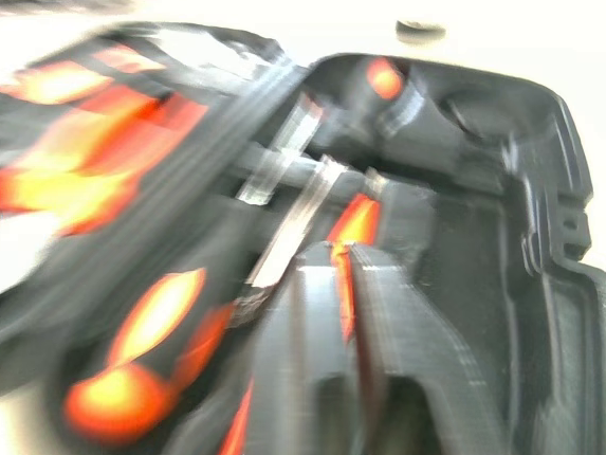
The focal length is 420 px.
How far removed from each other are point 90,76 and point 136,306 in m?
0.164

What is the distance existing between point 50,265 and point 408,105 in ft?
0.586

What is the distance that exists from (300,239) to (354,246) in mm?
46

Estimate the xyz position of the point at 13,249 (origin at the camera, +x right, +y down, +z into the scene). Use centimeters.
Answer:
(-10.0, 0.8, 14.4)

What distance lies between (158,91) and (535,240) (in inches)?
7.59

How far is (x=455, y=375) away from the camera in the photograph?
67mm

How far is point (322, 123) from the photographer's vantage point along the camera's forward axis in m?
0.216

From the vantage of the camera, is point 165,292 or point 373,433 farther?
point 165,292

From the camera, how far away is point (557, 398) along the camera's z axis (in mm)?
103

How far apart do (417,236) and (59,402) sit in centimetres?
12.2

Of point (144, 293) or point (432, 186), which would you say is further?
point (432, 186)

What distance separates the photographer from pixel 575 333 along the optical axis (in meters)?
0.116

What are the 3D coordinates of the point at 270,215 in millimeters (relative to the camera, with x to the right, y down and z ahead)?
(-13, -5, 162)

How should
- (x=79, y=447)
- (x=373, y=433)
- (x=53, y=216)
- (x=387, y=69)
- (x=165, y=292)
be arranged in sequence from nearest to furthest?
(x=373, y=433) → (x=79, y=447) → (x=165, y=292) → (x=53, y=216) → (x=387, y=69)

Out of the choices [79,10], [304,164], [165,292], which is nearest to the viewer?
[165,292]

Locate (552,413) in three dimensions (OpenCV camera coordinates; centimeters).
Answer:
(6.2, 4.6, 10.1)

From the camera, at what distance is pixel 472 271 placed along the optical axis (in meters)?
0.154

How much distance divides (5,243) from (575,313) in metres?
0.188

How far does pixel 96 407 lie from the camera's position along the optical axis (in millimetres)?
107

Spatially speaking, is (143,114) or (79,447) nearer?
(79,447)

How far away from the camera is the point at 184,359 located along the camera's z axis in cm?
11.7

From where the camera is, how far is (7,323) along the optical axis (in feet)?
0.394

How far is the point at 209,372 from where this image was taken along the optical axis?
122 millimetres
